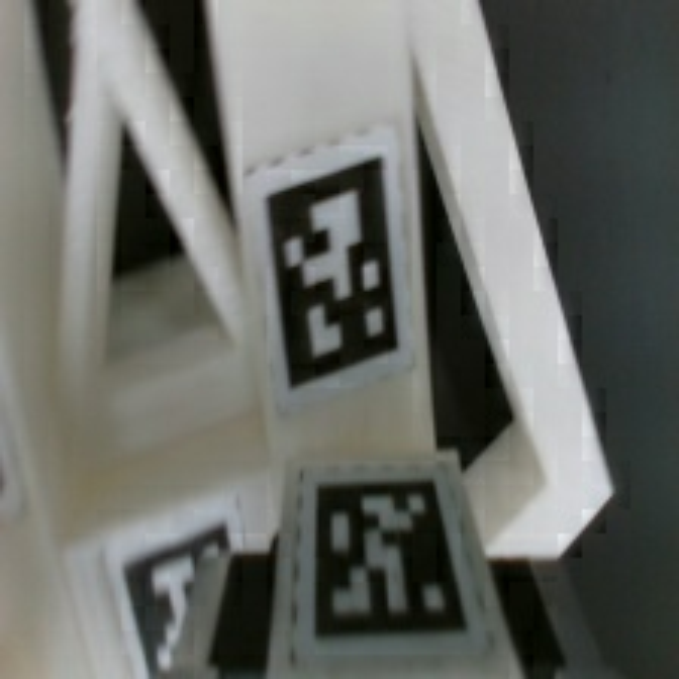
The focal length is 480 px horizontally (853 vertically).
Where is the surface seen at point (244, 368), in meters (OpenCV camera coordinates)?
(-0.019, 0.004, 0.092)

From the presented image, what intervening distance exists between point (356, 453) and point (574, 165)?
14.0cm

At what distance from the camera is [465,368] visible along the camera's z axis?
19.9cm

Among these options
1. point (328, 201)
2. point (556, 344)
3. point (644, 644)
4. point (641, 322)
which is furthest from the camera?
point (644, 644)

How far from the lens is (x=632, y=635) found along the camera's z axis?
238 mm

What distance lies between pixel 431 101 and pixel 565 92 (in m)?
0.067

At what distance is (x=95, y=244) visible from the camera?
3.50 inches

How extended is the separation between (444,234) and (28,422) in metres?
0.143

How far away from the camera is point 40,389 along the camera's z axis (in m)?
0.086

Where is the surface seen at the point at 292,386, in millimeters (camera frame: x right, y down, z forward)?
(-9, 5, 85)

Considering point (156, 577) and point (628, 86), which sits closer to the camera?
point (156, 577)

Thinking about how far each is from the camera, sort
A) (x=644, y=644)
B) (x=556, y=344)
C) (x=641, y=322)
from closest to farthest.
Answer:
(x=556, y=344) → (x=641, y=322) → (x=644, y=644)

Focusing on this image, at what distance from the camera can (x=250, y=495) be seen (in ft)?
0.291

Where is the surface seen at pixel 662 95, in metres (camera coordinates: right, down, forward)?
(0.123, -0.052, 0.185)

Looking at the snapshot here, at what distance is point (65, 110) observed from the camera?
0.537 feet

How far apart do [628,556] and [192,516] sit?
21.7 cm

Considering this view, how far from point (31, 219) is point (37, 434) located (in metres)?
0.024

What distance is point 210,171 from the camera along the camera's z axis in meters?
0.172

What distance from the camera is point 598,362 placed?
0.671 ft

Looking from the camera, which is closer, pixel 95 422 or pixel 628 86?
pixel 95 422

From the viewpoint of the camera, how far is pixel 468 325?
195mm

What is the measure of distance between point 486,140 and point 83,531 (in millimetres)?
124

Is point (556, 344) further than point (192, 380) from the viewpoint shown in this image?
Yes
